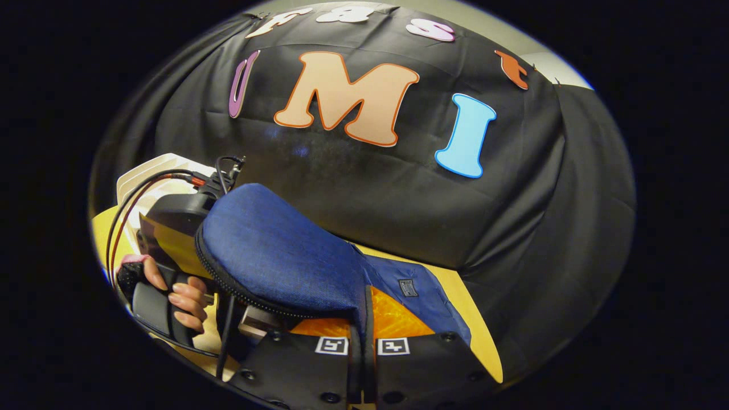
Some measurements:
How much distance separates the camera from pixel x=416, y=340? (in cm) Answer in a sentence.
Answer: Pixel x=416, y=340 lies at roughly 6.2 centimeters from the camera.
How much distance separates the camera from pixel x=459, y=238? (in cm) Answer in a sentence.
Answer: Pixel x=459, y=238 lies at roughly 52.9 centimeters from the camera.
How much distance separates the camera from the black cloth wall seen at x=398, y=187? (in cm) Answer in a sentence.
Answer: The black cloth wall seen at x=398, y=187 lies at roughly 50.2 centimeters from the camera.
How much distance separates the camera from pixel x=450, y=212? (in cm) Answer in a sentence.
Answer: Pixel x=450, y=212 lies at roughly 50.9 centimeters from the camera.
How much distance separates the camera from pixel x=335, y=316? (in cm) Answer in a sentence.
Answer: Pixel x=335, y=316 lies at roughly 9.5 centimeters from the camera.
